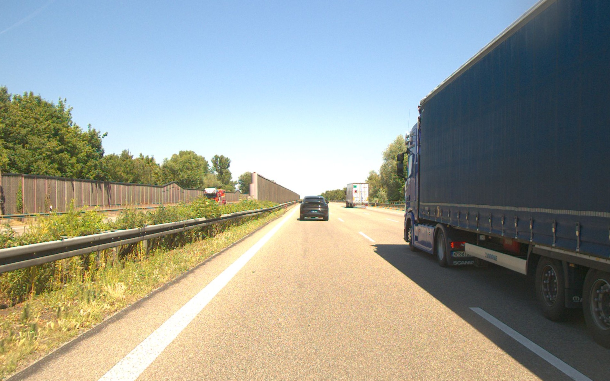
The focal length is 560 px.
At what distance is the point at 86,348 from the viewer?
563 centimetres

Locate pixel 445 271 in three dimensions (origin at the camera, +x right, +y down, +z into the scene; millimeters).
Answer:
(2987, 1644, 11735)

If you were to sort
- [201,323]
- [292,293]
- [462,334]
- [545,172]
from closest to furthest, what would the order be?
[462,334] < [201,323] < [545,172] < [292,293]

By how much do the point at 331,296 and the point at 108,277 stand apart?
3671 mm

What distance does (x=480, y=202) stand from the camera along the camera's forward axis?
1001cm

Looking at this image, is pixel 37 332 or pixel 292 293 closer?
pixel 37 332

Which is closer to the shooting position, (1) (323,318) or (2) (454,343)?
(2) (454,343)

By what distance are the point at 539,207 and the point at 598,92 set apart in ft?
6.26

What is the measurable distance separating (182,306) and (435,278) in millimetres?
5109

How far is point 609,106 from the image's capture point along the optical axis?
5.76 meters

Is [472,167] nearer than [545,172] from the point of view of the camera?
No

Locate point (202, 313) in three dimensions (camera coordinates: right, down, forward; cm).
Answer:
(-134, 153, 728)

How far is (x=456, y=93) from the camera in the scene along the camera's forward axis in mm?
11631

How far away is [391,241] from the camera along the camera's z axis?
20.1 m

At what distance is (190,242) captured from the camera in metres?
17.7

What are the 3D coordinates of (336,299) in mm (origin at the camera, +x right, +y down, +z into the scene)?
(479, 1576, 8405)

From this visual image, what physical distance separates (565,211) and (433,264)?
21.1 feet

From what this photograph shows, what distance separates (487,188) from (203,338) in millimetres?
5789

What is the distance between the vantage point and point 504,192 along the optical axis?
883cm

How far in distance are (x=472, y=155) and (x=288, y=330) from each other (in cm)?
574

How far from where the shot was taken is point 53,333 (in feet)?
20.1

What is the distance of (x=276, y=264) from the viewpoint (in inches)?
505

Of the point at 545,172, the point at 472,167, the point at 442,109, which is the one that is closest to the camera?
the point at 545,172
